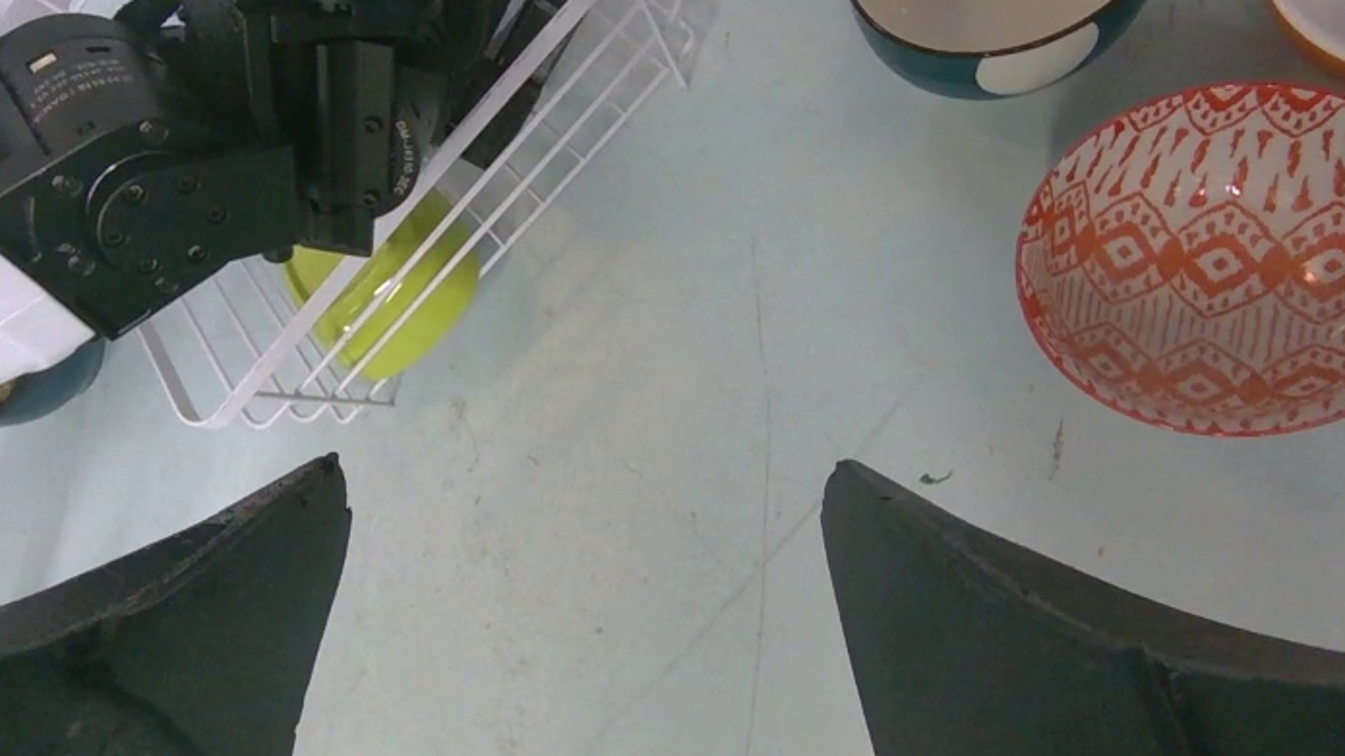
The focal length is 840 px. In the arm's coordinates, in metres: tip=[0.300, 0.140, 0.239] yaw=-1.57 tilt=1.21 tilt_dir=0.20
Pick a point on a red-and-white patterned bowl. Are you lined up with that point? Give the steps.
Red-and-white patterned bowl: pixel (1214, 221)
Going straight down, the gripper lands at: (841, 554)
Offset right in the picture: about 0.143 m
Offset up in the picture: about 0.109 m
Picture right, in the arm's axes = (cos(yaw), sin(yaw)) = (cos(-1.57), sin(-1.57)) = (0.001, -1.000)
Picture up, in the arm's axes = (-sin(yaw), cos(yaw)) = (1.000, 0.001)
Move = offset right * picture right + offset up * picture up = 0.143 * (0.001, -1.000) + 0.109 * (1.000, 0.001) = (0.109, -0.143) m
Target = tip + move = (0.300, 0.140) + (0.109, -0.143) = (0.409, -0.003) m
Length of the move = sqrt(0.109^2 + (-0.143)^2) = 0.180 m
Lined up (within 0.02 m)? 0.180 >= 0.02, so no
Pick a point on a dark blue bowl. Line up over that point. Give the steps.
Dark blue bowl: pixel (986, 72)
Going straight down, the gripper lands at: (841, 554)
Offset right in the picture: about 0.078 m
Offset up in the picture: about 0.169 m
Picture right, in the arm's axes = (cos(yaw), sin(yaw)) = (cos(-1.57), sin(-1.57)) = (0.001, -1.000)
Picture up, in the arm's axes = (-sin(yaw), cos(yaw)) = (1.000, 0.001)
Move = offset right * picture right + offset up * picture up = 0.078 * (0.001, -1.000) + 0.169 * (1.000, 0.001) = (0.169, -0.078) m
Target = tip + move = (0.300, 0.140) + (0.169, -0.078) = (0.469, 0.062) m
Length of the move = sqrt(0.169^2 + (-0.078)^2) = 0.186 m
Lined up before moving (within 0.02 m)? 0.186 >= 0.02, so no
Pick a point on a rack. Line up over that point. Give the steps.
Rack: pixel (256, 376)
Going straight down, the gripper lands at: (841, 554)
Offset right in the picture: about -0.216 m
Offset up in the picture: about 0.075 m
Picture right, in the arm's axes = (cos(yaw), sin(yaw)) = (cos(-1.57), sin(-1.57)) = (0.001, -1.000)
Picture up, in the arm's axes = (-sin(yaw), cos(yaw)) = (1.000, 0.001)
Move = offset right * picture right + offset up * picture up = -0.216 * (0.001, -1.000) + 0.075 * (1.000, 0.001) = (0.075, 0.216) m
Target = tip + move = (0.300, 0.140) + (0.075, 0.216) = (0.375, 0.356) m
Length of the move = sqrt(0.075^2 + 0.216^2) = 0.229 m
Lined up before moving (within 0.02 m)? 0.229 >= 0.02, so no
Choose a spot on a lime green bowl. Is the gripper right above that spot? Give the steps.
Lime green bowl: pixel (405, 341)
Going straight down, the gripper lands at: (841, 554)
Offset right in the picture: about -0.195 m
Offset up in the picture: about 0.108 m
Picture right, in the arm's axes = (cos(yaw), sin(yaw)) = (cos(-1.57), sin(-1.57)) = (0.001, -1.000)
Picture up, in the arm's axes = (-sin(yaw), cos(yaw)) = (1.000, 0.001)
Move = offset right * picture right + offset up * picture up = -0.195 * (0.001, -1.000) + 0.108 * (1.000, 0.001) = (0.108, 0.195) m
Target = tip + move = (0.300, 0.140) + (0.108, 0.195) = (0.408, 0.335) m
Length of the move = sqrt(0.108^2 + 0.195^2) = 0.223 m
Lined up (within 0.02 m)? 0.223 >= 0.02, so no
